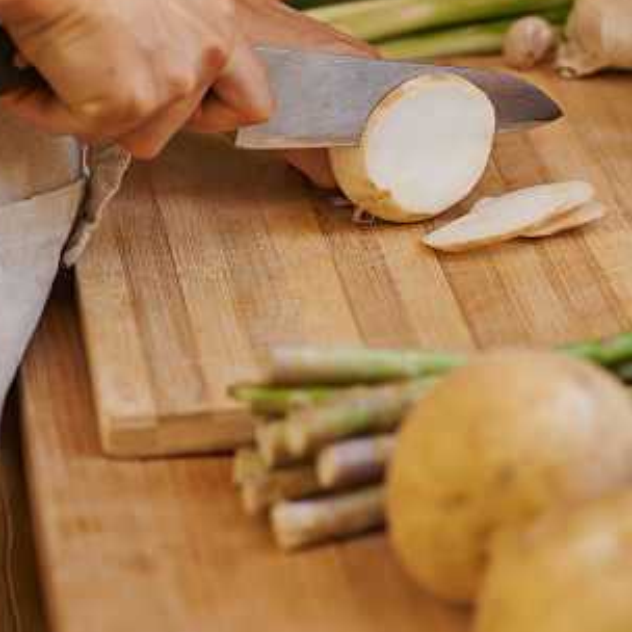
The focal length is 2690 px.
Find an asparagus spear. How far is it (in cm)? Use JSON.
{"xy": [441, 360], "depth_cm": 113.6}
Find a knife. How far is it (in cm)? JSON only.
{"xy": [300, 90], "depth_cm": 128.3}
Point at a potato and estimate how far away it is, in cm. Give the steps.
Pixel: (504, 458)
Endpoints: (389, 539), (614, 377)
Apparent span = sqrt((614 - 389)^2 + (539 - 377)^2) = 277 px
Actual span ≈ 10.6 cm
Distance from the camera = focal length * actual span / apparent span = 2690 * 10.6 / 277 = 102.9 cm
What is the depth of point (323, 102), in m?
1.288
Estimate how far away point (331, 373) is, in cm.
112.3
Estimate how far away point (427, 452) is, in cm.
103.9
